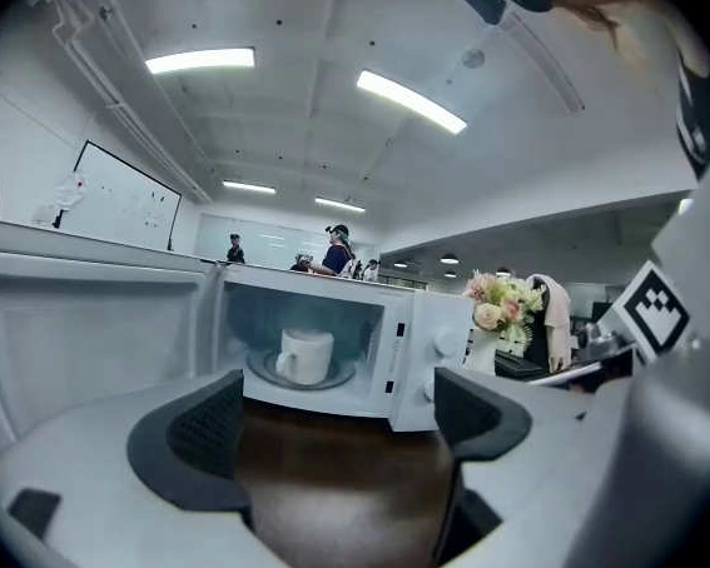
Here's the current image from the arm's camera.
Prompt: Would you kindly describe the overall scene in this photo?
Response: A gripper with dark pads is facing a white microwave that has a white mug on its turntable. Flowers stand to the right of the microwave, and people can be seen in the background. The room is bright, with long ceiling lights and a whiteboard on the left wall.

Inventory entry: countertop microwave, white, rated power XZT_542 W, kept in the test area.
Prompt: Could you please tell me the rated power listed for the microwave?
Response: XZT_542 W

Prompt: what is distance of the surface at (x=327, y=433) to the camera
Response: 0.9 ft

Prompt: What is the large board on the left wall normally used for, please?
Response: It is normally used for writing or drawing with markers that can be wiped off.

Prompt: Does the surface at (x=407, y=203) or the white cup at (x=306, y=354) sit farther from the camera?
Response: the surface at (x=407, y=203)

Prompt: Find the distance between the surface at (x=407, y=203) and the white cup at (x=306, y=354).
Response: 17.9 ft

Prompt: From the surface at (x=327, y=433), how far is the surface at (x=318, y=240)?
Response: 17.8 ft

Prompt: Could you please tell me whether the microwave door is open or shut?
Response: It is open.

